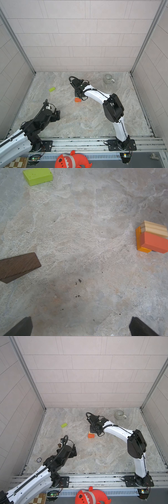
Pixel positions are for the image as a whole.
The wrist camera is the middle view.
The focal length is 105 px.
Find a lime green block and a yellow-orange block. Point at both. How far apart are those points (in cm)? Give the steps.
Lime green block: pixel (37, 175), depth: about 24.4 cm
Yellow-orange block: pixel (138, 238), depth: about 25.4 cm
Gap across the image: about 27.5 cm
Depth gap = 25.4 - 24.4 = 1.0 cm
Distance = sqrt(gap across the image^2 + depth gap^2) = sqrt(27.5^2 + 1.0^2) = 27.5 cm
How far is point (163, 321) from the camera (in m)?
0.206
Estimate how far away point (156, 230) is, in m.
0.245
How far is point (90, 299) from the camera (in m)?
0.191
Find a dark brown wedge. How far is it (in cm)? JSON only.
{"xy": [15, 266], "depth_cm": 16.8}
